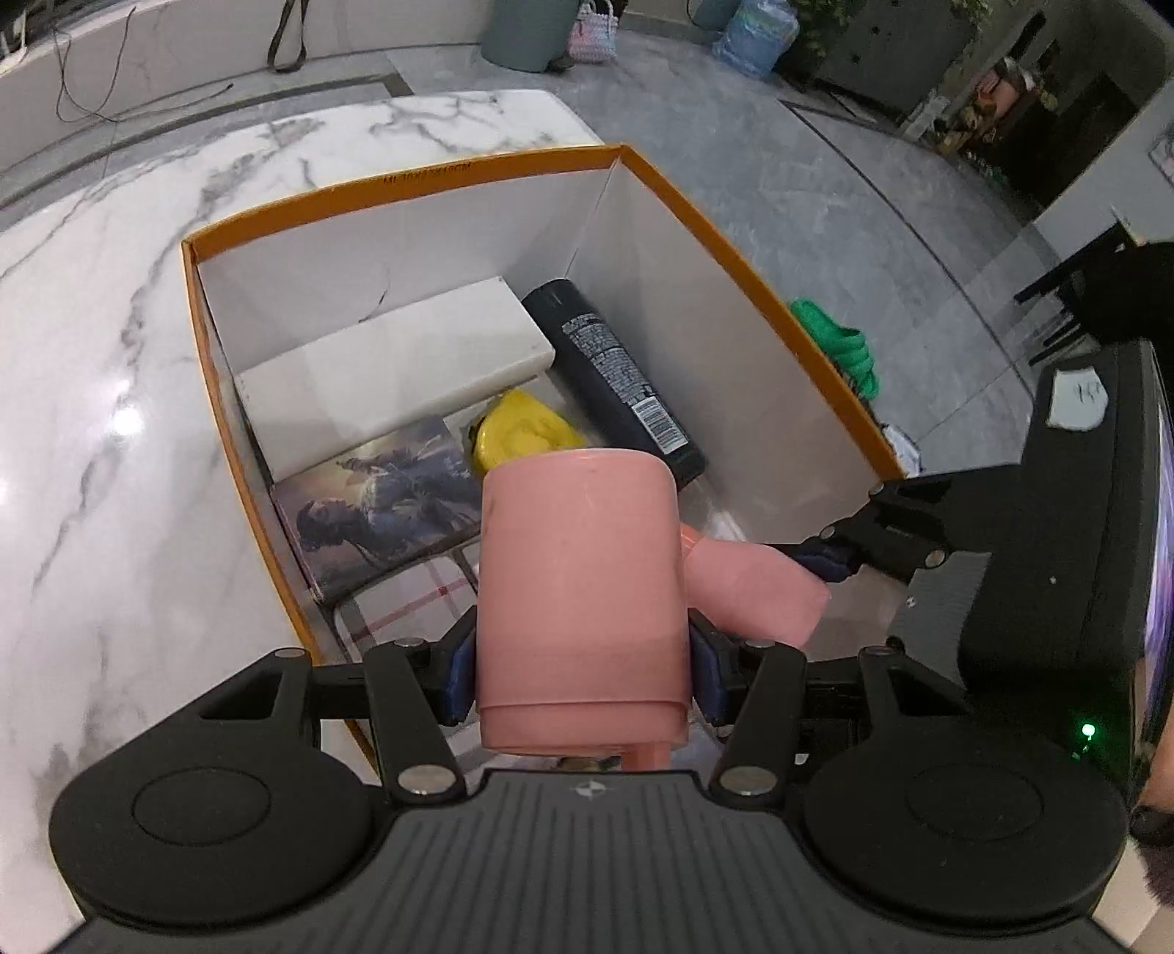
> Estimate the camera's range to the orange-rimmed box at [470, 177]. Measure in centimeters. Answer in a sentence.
From the lens, the orange-rimmed box at [470, 177] is about 21.0 centimeters away.
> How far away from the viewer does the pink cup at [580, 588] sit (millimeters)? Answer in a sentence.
Measured from the camera, the pink cup at [580, 588] is 114 millimeters away.
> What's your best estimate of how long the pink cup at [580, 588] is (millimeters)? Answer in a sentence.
Measured along its longest side, the pink cup at [580, 588] is about 69 millimeters.
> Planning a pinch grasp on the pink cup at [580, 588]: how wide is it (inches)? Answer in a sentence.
Side to side, the width of the pink cup at [580, 588] is about 1.9 inches.
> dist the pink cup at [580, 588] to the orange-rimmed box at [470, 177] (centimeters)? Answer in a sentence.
The Euclidean distance from the pink cup at [580, 588] to the orange-rimmed box at [470, 177] measures 19.2 centimeters.
